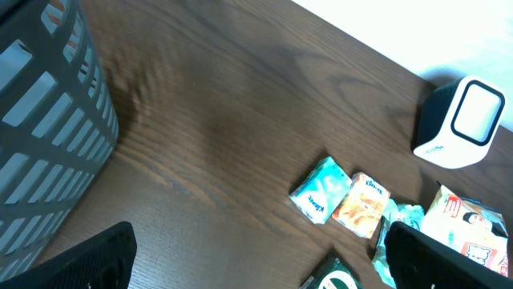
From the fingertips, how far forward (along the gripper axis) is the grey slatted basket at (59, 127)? 0.082 meters from the fingertips.
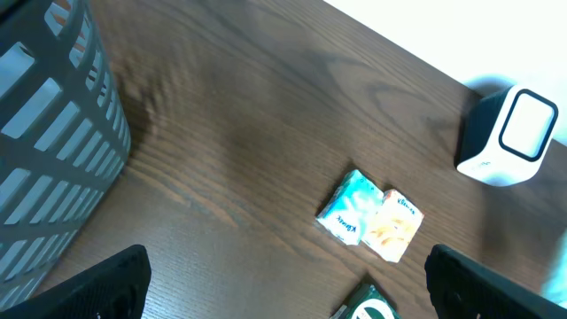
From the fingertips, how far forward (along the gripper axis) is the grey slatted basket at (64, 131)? 0.078 meters from the fingertips.
